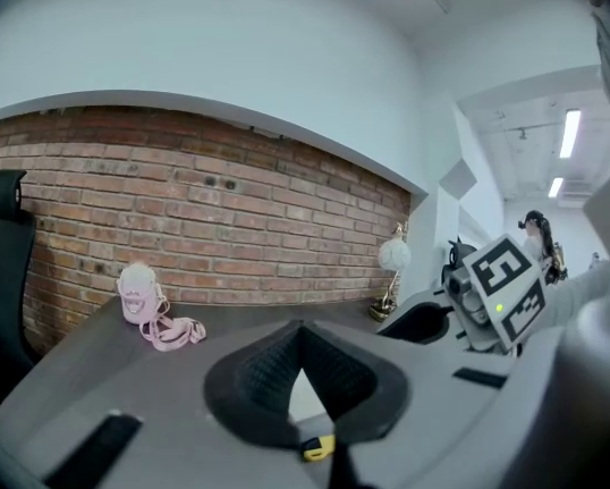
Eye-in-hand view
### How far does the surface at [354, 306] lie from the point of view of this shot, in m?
Estimated at 0.779 m.

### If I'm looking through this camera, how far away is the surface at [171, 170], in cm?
Its depth is about 46.3 cm.

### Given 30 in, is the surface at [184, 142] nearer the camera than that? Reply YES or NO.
YES

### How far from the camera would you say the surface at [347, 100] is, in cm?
It's about 58.2 cm away.

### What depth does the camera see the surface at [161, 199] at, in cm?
The surface at [161, 199] sits about 46.2 cm away.

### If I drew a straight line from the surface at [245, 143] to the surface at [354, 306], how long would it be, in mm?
Around 845 mm, point to point.

